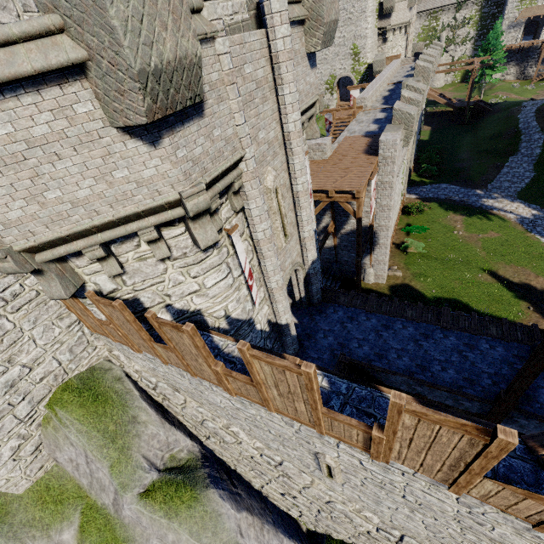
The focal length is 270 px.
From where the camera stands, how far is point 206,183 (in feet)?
17.4

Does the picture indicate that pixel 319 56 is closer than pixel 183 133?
No

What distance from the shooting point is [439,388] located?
9.48 meters

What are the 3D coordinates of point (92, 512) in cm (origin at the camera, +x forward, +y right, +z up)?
(770, -509, -682)

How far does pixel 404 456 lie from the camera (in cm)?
400

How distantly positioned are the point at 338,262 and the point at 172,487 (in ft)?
58.7

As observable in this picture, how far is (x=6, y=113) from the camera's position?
145 inches

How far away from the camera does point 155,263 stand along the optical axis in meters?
6.16

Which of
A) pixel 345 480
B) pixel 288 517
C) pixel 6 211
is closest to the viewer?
pixel 6 211

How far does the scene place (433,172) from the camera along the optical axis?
32812 millimetres

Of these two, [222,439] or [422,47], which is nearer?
[222,439]

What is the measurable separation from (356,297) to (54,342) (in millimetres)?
11710

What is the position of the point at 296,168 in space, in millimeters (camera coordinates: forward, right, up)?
(9039, 805, 3432)

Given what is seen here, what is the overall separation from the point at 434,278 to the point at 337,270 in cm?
729

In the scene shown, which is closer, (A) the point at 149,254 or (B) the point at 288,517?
(A) the point at 149,254

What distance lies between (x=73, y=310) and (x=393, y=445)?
8.08m

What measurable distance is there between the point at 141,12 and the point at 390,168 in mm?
15264

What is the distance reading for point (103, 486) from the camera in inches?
297

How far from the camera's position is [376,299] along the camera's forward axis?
13.0m

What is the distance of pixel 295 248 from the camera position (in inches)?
431

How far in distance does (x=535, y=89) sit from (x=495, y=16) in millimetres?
17465

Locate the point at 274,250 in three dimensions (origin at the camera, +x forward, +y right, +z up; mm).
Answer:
(8172, 64, 651)

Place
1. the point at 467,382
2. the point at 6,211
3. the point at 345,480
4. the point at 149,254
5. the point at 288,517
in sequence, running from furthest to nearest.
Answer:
the point at 288,517 → the point at 467,382 → the point at 345,480 → the point at 149,254 → the point at 6,211
